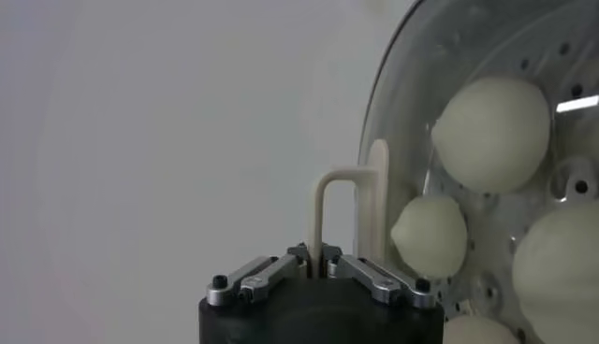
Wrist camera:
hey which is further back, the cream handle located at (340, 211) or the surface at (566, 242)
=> the cream handle located at (340, 211)
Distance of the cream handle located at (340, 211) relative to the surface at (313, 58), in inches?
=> 10.1 in
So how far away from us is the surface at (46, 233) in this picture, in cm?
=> 48.3 cm
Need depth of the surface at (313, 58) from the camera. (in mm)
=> 502 mm
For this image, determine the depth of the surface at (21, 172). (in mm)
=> 475 mm
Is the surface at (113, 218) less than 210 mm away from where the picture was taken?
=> no
